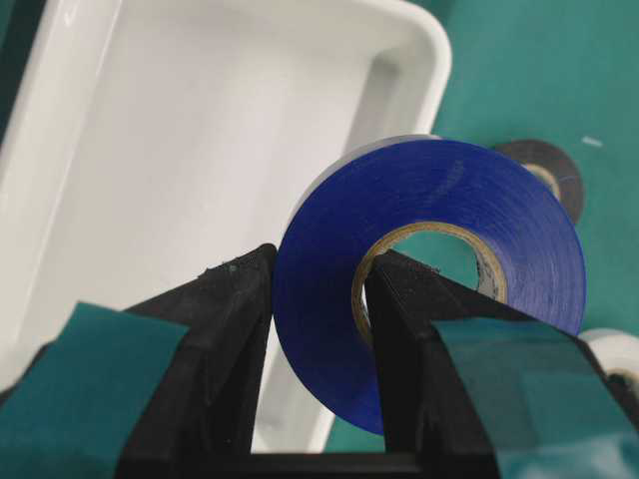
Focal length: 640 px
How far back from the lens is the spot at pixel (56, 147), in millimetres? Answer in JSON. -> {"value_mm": 377}
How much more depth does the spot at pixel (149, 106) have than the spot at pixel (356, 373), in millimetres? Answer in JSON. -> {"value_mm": 235}
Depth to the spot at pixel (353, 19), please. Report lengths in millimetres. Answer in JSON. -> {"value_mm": 374}
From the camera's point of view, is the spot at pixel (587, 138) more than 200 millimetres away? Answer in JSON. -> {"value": true}
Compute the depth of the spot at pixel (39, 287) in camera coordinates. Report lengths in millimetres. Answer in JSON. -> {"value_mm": 393}
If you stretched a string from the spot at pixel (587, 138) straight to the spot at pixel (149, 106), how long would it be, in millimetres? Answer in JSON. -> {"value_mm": 272}
